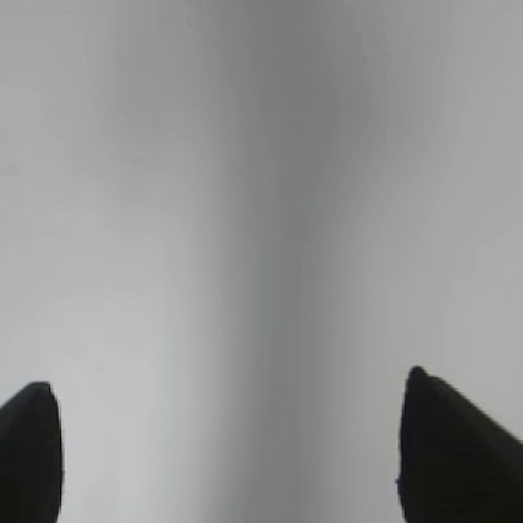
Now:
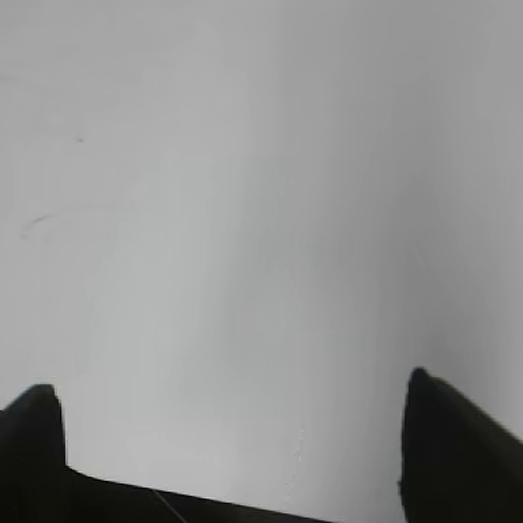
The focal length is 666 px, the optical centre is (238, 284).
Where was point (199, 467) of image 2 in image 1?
out of view
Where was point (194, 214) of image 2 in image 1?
hidden
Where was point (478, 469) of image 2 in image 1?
on the gripper
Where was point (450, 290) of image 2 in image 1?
[313, 510]
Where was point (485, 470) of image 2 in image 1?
on the gripper
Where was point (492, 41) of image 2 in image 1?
[347, 232]
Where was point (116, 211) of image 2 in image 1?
out of view
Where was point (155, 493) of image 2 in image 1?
out of view
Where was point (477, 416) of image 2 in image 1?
on the gripper
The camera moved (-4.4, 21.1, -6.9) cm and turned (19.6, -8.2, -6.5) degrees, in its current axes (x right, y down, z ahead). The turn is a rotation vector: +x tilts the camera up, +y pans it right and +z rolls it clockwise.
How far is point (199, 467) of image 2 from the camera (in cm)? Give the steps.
In image 1: out of view, so can't triangulate
Estimated depth ≈ 31.6 cm
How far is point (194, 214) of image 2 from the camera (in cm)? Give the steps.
In image 1: hidden, so can't triangulate
Estimated depth ≈ 33.9 cm
